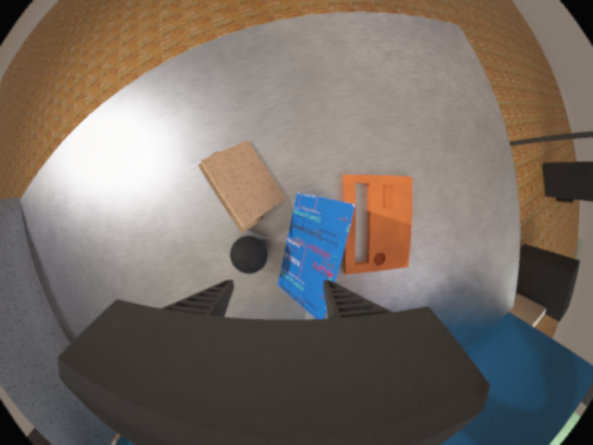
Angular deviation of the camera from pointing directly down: 9°
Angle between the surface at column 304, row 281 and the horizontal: 58°
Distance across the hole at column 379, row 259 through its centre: 2.3 cm
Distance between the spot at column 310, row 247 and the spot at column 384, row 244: 13.4 cm
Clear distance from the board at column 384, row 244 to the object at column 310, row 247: 1.4 cm
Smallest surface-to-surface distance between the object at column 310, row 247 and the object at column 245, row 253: 3.1 cm
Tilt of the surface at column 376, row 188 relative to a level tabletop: 0°
